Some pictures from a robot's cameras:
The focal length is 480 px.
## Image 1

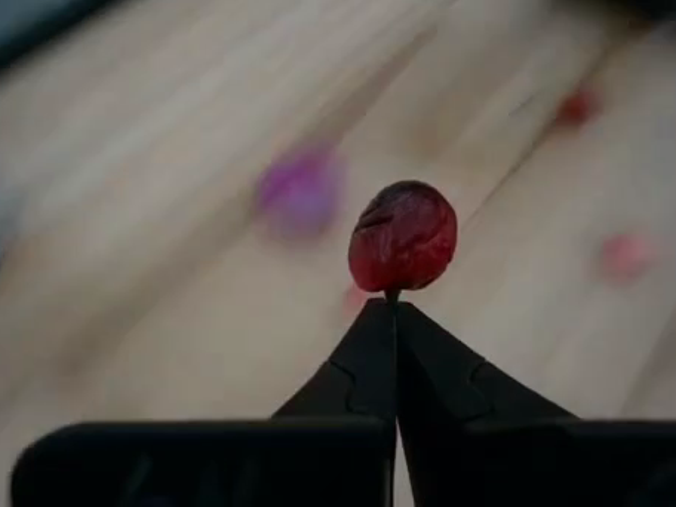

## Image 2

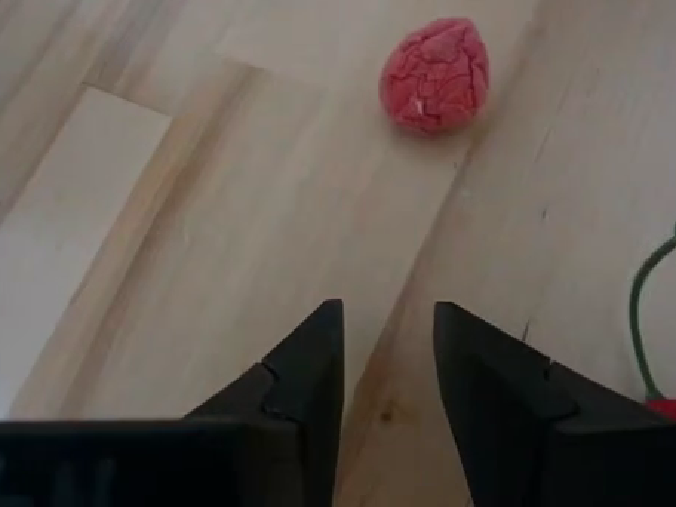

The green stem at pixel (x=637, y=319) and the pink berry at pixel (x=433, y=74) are 7.7 cm apart.
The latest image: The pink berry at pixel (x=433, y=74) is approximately 2.8 cm in width.
